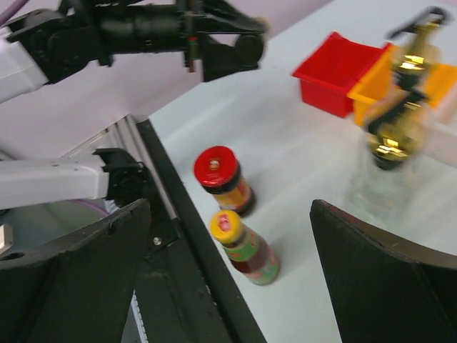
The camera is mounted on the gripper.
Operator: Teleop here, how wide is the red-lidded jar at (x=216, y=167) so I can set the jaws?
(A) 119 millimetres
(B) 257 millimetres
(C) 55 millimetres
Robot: C
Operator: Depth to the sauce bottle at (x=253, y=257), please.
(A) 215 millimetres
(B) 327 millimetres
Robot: B
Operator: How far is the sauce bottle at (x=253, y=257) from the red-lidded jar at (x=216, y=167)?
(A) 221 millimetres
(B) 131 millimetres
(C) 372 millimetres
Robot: B
